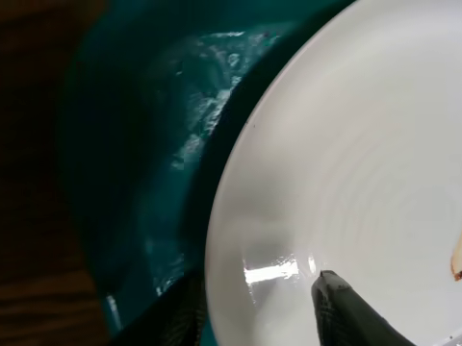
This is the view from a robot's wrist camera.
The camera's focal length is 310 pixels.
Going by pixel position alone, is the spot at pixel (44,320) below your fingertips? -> yes
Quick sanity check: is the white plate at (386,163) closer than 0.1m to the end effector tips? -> yes
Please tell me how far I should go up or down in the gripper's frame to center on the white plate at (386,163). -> up: 0.026m
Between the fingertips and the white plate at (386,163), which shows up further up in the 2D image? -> the white plate at (386,163)
